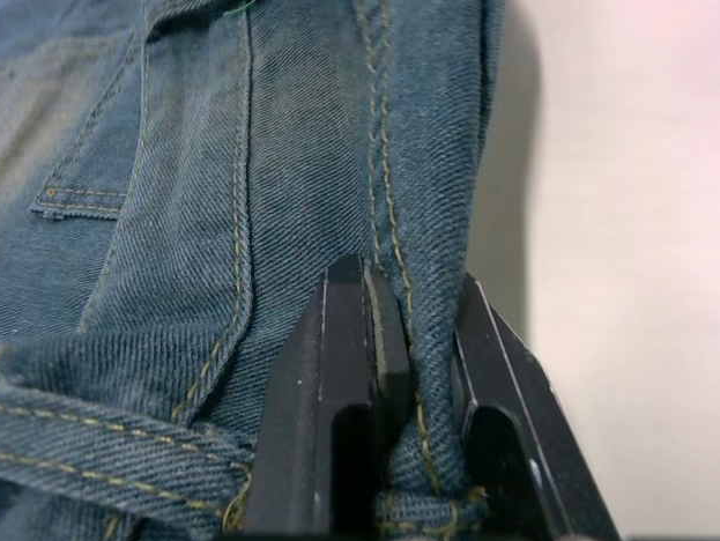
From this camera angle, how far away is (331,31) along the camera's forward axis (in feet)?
0.409

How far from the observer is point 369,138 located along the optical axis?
105mm

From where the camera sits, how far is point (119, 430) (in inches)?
2.80

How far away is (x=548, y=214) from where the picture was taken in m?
0.110

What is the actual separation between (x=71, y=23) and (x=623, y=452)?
0.238 meters

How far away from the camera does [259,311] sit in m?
0.096

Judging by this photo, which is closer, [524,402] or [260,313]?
[524,402]

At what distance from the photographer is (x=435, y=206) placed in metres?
0.082

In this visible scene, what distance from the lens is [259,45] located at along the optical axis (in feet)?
0.421

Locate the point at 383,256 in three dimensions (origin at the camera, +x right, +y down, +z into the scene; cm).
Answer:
(0.4, -0.3, 8.7)

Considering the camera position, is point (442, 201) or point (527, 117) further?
point (527, 117)

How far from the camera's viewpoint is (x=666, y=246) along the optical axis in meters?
0.101

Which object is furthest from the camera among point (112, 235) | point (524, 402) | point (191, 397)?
point (112, 235)

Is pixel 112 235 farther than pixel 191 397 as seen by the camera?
Yes

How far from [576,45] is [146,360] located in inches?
5.66

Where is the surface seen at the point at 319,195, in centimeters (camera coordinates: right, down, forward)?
(-0.9, -1.7, 10.5)

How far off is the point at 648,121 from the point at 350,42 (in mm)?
81

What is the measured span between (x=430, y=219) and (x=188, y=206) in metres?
0.061

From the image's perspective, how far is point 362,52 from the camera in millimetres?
118

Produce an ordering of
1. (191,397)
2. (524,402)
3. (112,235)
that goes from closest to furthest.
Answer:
(524,402) < (191,397) < (112,235)

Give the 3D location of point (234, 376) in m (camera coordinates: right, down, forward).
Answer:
(-0.024, 0.020, 0.088)
